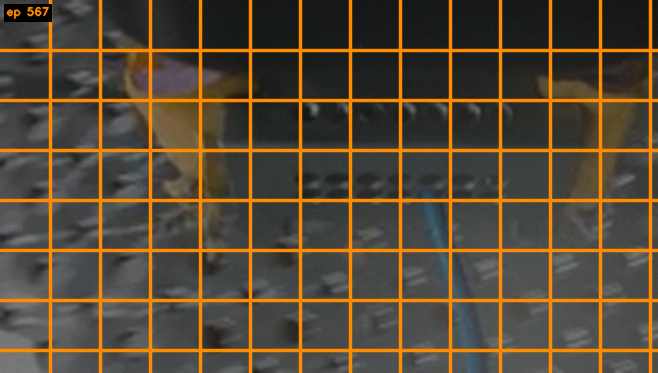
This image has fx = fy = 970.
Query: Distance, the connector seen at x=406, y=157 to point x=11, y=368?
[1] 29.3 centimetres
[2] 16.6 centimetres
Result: 2
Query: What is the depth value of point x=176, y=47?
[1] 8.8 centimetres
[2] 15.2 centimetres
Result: 1
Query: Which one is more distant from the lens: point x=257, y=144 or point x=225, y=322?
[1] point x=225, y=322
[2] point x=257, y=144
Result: 1
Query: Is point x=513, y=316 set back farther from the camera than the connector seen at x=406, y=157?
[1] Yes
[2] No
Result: 1
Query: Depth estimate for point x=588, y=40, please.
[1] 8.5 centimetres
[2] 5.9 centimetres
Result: 1
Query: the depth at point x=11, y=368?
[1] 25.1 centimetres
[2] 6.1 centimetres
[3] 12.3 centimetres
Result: 1
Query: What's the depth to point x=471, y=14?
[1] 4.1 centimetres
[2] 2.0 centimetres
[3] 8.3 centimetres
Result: 3
